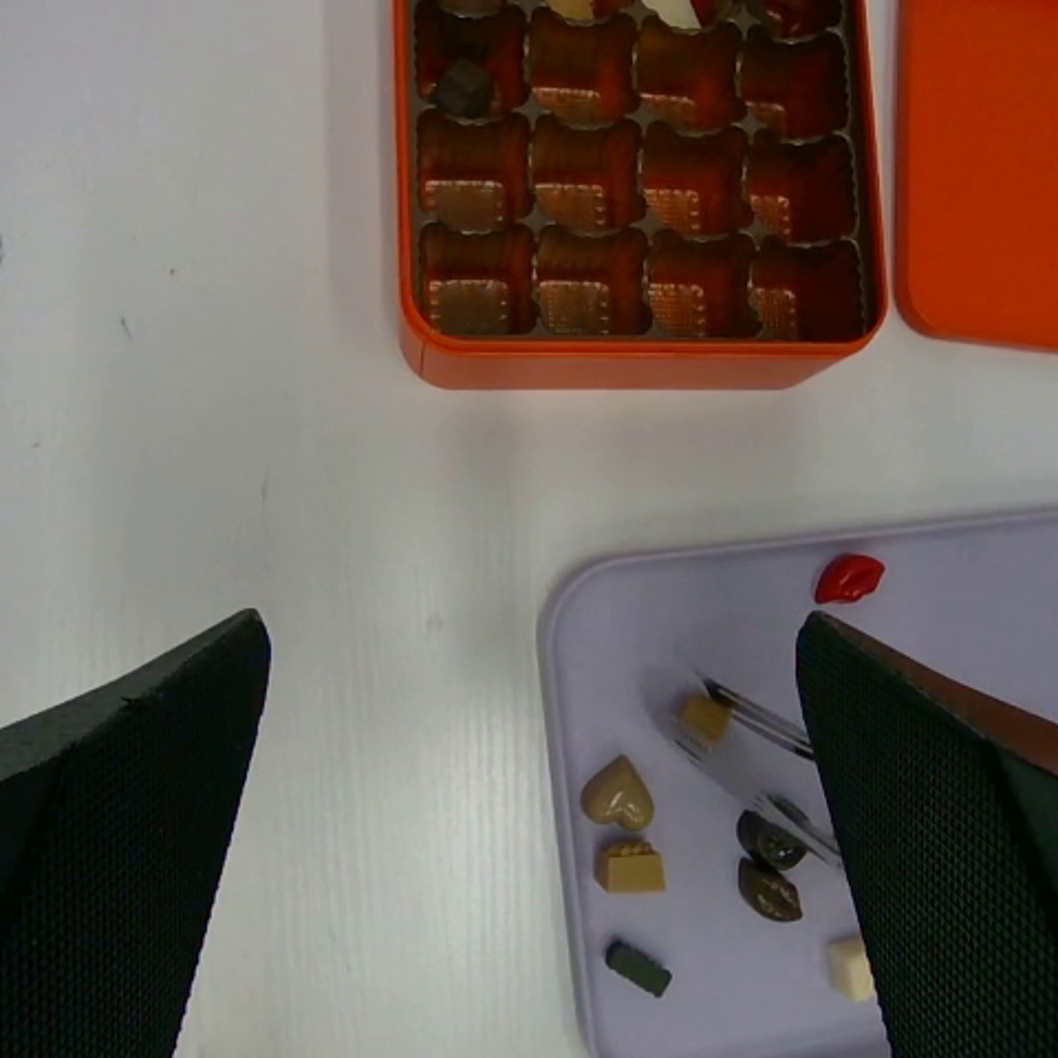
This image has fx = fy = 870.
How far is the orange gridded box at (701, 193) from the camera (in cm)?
33.3
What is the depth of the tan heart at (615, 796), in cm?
34.0
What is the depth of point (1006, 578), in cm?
39.0
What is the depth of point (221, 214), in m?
0.34
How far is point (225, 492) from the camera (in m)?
0.34
